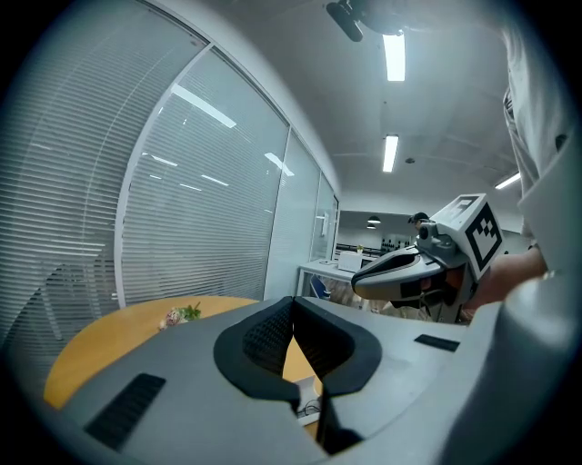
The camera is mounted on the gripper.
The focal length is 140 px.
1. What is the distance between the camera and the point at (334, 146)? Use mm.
2869 mm
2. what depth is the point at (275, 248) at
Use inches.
55.2 in
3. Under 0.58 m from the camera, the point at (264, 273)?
Nope
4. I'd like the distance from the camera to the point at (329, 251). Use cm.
338.0 cm
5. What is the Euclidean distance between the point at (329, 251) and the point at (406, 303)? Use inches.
133.5 in
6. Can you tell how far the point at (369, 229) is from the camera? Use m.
4.585 m
